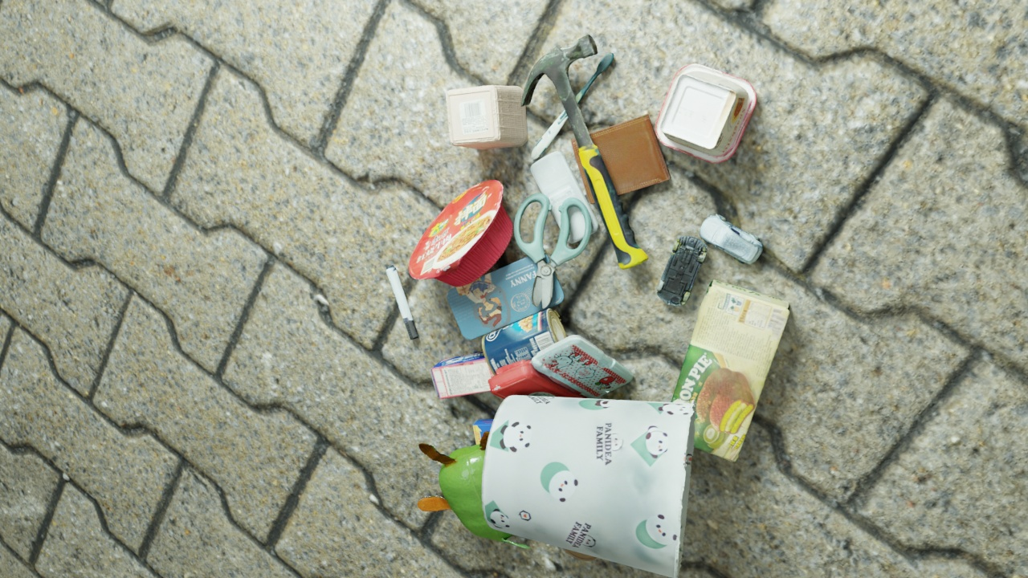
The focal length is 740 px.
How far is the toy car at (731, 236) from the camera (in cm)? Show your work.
Endpoints: (702, 222), (759, 256)
Real size ≈ 9.3 cm
Apparent size = √((759 − 702)² + (256 − 222)²) = 66 px
Distance = focal length × real size / apparent size = 740 × 9.3 / 66 = 104.3 cm
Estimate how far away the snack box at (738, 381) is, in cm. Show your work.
Endpoints: (752, 291), (695, 447)
Real size ≈ 23.7 cm
Apparent size = √((752 − 695)² + (447 − 291)²) = 166 px
Distance = focal length × real size / apparent size = 740 × 23.7 / 166 = 105.7 cm
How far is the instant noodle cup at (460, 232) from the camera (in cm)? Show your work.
Endpoints: (500, 183), (414, 279)
Real size ≈ 19.3 cm
Apparent size = √((500 − 414)² + (279 − 183)²) = 129 px
Distance = focal length × real size / apparent size = 740 × 19.3 / 129 = 110.7 cm
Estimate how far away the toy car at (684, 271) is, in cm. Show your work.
Endpoints: (696, 237), (667, 304)
Real size ≈ 10.4 cm
Apparent size = √((696 − 667)² + (304 − 237)²) = 73 px
Distance = focal length × real size / apparent size = 740 × 10.4 / 73 = 105.4 cm
